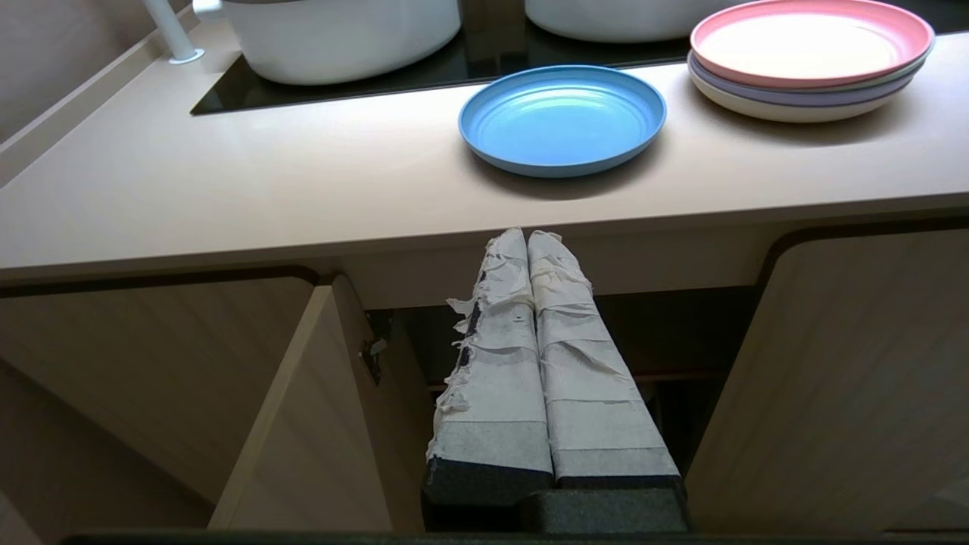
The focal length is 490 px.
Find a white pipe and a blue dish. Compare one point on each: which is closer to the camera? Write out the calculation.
White pipe: at (186, 54), depth ≈ 77.2 cm
Blue dish: at (560, 122), depth ≈ 50.0 cm
Compare the depths: 50.0 < 77.2
Closer to the camera: blue dish
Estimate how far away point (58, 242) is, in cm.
46.3
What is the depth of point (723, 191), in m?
0.403
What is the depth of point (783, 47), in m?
0.511
